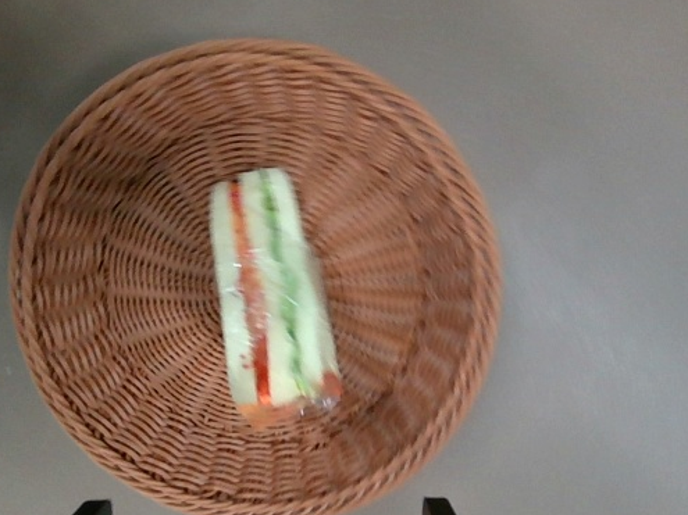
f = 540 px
Verify: the point at (317, 379) has smaller depth from the camera than the point at (328, 163). True or false?

true

Checking: how far is the basket seen at (477, 231) from my camera right now? Reply in plain English.

The depth of the basket seen at (477, 231) is 0.315m.

Guess how far the point at (444, 68) is from the lens. Reply in plain English.

Measured from the camera, the point at (444, 68) is 0.354m away.

distance camera the point at (27, 474)
Reply in plain English.

Measured from the camera, the point at (27, 474) is 0.387m away.

Give an estimate of the distance between the point at (345, 492) and the basket seen at (477, 231). Reply in plain English.

The 3D distance between the point at (345, 492) and the basket seen at (477, 231) comes to 0.180m.

The point at (328, 163) and the point at (444, 68): distance? Reply in plain English.

From the point at (328, 163) to the point at (444, 68) it is 0.096m.

Tell me the distance from the camera to the point at (345, 492). Reply in plain English.

In camera coordinates, the point at (345, 492) has a depth of 0.329m.

